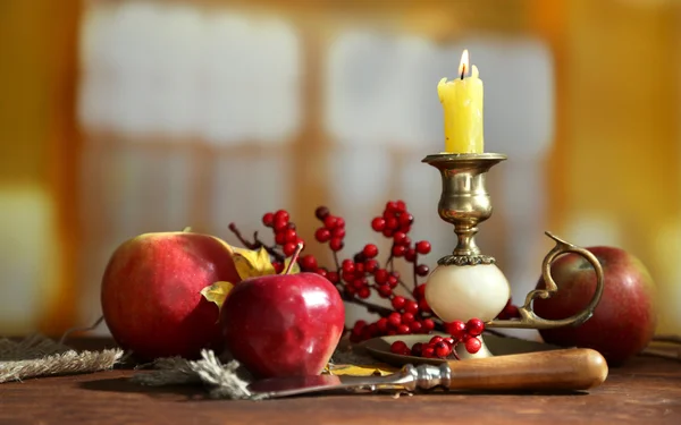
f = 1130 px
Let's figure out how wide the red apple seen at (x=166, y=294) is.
8.3 cm

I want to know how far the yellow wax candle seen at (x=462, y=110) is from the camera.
66.9 cm

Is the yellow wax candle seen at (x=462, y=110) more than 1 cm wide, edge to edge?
yes

